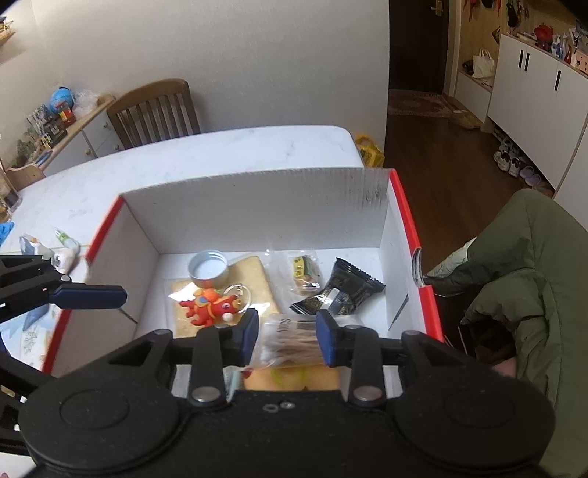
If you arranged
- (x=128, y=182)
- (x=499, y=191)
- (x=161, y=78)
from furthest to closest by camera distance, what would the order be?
(x=499, y=191)
(x=161, y=78)
(x=128, y=182)

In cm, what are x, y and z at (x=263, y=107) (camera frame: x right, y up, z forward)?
(-11.6, 65.2, 111.5)

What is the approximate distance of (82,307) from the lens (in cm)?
14.1

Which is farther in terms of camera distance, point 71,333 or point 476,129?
point 476,129

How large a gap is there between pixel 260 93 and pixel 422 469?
127.5cm

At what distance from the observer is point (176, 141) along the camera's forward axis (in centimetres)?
53.5

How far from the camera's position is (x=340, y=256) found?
0.972ft

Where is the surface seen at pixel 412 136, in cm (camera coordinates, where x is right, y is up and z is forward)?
(94.1, 88.0, 180.4)

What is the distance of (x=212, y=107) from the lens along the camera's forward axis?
1.103m

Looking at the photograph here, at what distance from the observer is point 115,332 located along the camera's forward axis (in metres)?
0.231

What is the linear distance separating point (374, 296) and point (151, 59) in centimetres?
129.1

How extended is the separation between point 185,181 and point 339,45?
1048 mm

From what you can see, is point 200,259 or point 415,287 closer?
point 415,287

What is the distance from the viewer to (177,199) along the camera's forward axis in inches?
10.16

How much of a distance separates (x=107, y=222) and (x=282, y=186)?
0.588 feet

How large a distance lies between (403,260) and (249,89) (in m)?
1.147

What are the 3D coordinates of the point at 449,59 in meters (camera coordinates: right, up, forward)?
(1.620, 1.941, 1.897)

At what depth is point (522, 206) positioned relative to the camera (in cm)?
32.2

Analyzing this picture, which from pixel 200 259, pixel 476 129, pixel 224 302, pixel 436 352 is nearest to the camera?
pixel 436 352

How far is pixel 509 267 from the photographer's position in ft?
1.145

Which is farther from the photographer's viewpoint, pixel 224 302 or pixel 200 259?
pixel 200 259

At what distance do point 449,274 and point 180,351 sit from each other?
54.9 cm

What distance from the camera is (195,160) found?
46.7 centimetres
